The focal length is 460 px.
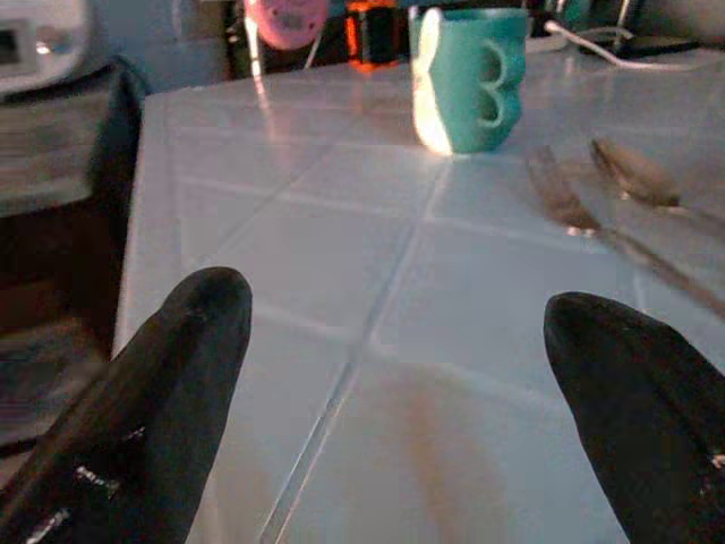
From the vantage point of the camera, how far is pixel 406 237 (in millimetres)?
249

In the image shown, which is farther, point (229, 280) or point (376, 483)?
point (376, 483)

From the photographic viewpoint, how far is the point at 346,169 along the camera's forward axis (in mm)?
336

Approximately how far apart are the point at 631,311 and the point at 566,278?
0.432 ft

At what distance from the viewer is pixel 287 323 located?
19.7cm

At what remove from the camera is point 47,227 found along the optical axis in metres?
0.378

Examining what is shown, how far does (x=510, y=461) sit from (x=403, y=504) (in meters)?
0.035

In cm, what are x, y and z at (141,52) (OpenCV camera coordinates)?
(-41.8, -40.6, 85.0)

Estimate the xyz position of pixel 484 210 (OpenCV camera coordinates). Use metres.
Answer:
(0.068, -0.035, 0.267)

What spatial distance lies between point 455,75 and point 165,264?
21.1 centimetres

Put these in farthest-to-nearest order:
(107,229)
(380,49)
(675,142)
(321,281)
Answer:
(380,49) > (107,229) > (675,142) > (321,281)

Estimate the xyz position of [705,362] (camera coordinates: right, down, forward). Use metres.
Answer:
(0.051, 0.014, 0.068)

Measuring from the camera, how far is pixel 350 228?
0.860 ft

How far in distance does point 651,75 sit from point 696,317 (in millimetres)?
442

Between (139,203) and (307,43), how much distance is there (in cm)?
41.3

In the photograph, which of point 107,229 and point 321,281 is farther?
point 107,229

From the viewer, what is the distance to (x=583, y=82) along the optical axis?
0.502 metres

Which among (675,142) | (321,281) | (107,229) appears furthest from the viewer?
(107,229)

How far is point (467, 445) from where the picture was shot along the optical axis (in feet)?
0.469

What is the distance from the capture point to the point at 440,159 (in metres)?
0.337

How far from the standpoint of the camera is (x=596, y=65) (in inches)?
22.19

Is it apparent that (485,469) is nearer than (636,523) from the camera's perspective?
No

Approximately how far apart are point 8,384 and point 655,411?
1.063m
